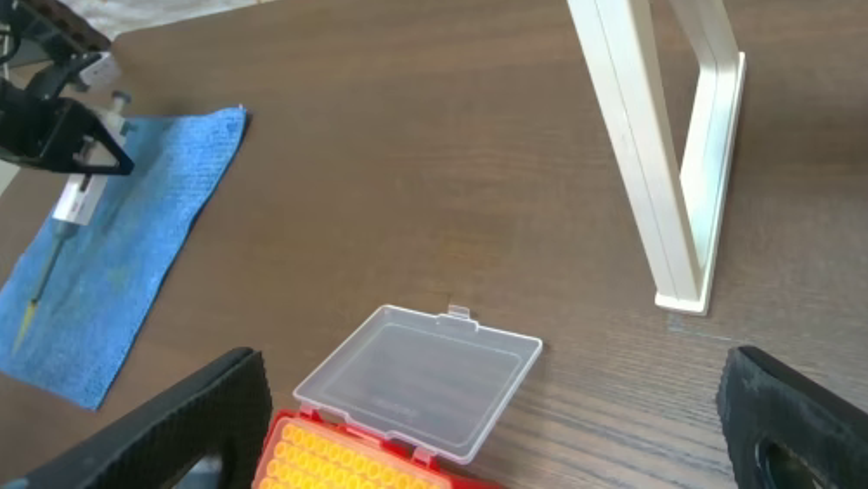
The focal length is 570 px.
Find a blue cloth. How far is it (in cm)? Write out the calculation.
Position in the image: (120, 252)
Endpoints: (27, 382), (170, 119)
Size in pixels = √((170 - 27)² + (382 - 119)²) = 299 px
Physical size ≈ 30.8 cm
Distance from the camera = focal length · physical size / size in pixels = 570 · 30.8 / 299 = 58.7 cm
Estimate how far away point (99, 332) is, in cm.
53.0
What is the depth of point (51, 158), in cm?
54.7
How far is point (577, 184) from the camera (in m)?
0.374
